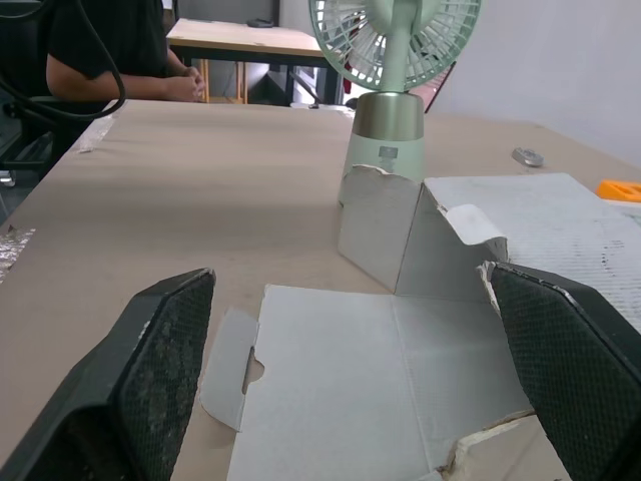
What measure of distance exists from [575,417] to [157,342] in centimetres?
7.5

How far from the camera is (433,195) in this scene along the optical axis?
0.198m

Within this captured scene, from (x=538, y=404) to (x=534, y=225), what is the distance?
0.121 meters

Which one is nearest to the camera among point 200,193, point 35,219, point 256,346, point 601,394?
point 601,394

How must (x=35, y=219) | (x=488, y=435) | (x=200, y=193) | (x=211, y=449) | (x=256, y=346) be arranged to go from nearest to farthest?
(x=488, y=435)
(x=211, y=449)
(x=256, y=346)
(x=35, y=219)
(x=200, y=193)

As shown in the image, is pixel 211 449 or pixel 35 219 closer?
pixel 211 449

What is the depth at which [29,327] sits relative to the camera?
20.4 cm

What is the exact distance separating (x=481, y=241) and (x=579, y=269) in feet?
0.129

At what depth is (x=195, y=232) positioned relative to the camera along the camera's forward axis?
300mm

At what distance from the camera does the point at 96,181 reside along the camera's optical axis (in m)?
0.360

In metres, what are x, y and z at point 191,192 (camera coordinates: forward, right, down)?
(0.357, -0.116, -0.044)

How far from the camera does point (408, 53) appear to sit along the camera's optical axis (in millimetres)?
317

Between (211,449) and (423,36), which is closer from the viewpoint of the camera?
(211,449)

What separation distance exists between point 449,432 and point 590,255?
0.100 metres

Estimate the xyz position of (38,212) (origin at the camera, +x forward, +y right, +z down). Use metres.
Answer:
(0.303, -0.218, -0.022)

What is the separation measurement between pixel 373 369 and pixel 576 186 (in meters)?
0.152

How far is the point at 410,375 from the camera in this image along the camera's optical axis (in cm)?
20.3

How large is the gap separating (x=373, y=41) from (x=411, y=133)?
82 millimetres

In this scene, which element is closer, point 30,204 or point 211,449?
point 211,449

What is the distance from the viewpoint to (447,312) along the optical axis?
0.249m

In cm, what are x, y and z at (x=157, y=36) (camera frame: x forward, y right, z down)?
(94.3, -39.0, -49.8)

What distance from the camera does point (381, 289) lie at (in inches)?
10.37

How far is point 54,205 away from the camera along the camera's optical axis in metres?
0.315
